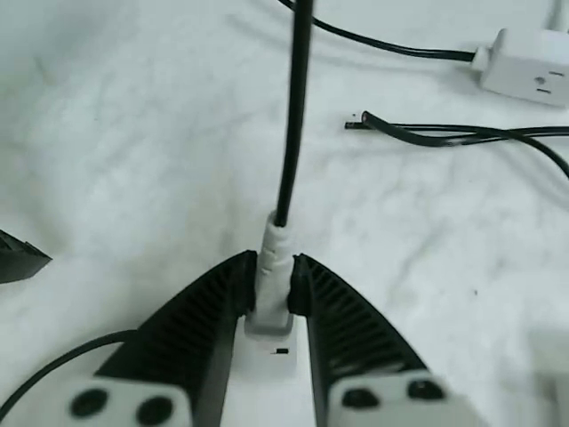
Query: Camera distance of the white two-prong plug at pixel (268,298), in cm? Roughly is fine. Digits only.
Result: 13
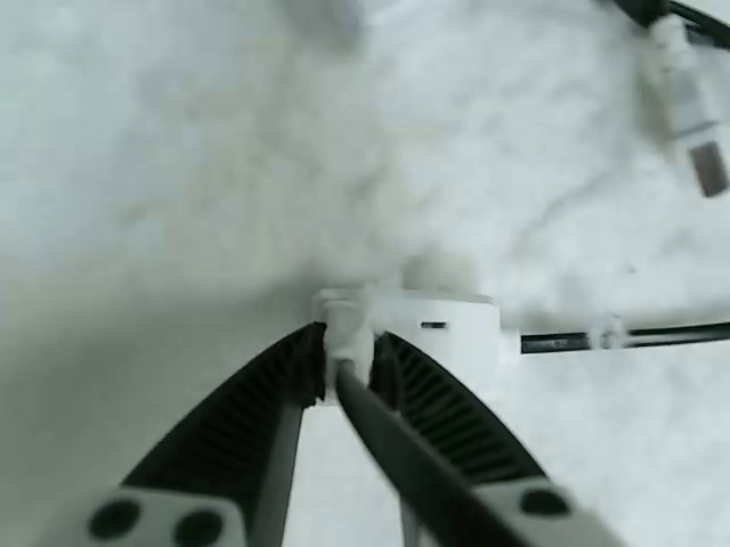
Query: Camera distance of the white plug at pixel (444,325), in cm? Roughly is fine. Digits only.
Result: 14
